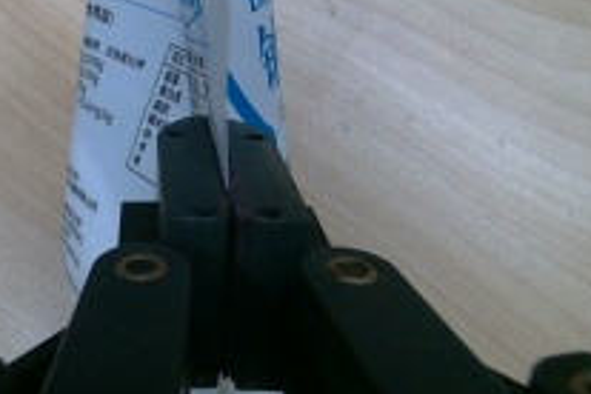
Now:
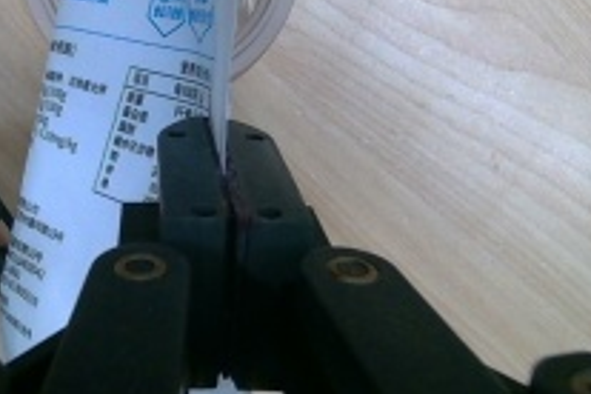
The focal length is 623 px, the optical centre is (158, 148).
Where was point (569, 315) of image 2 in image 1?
[453, 181]
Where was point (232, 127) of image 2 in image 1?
on the gripper
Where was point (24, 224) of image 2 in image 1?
moved
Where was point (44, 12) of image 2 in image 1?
moved
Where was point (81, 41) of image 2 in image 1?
moved
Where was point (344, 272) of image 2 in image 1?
on the gripper
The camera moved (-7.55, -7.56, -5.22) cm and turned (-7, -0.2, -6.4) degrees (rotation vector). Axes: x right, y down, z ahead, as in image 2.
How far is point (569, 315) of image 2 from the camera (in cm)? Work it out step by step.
Match in image 1: (453, 181)
Lens distortion: small
Without the rotation = (453, 181) rotated by (7, 0.2, 6.4) degrees = (454, 138)
Parallax in y = 138 - 315 = -177 px
Pixels from centre = 138 - 148 = -10 px
Depth = (focal length × move down - pixels from centre × move ahead) / parallax = (623 × (-7.56) - (-10) × (-5.22)) / (-177) = (-4709.88 - 52.2) / (-177) = -4762.08 / (-177) = 26.9 cm
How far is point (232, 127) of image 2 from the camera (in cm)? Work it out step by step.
Match in image 1: it moves with the camera, so can't triangulate
Estimated depth ≈ 12.1 cm
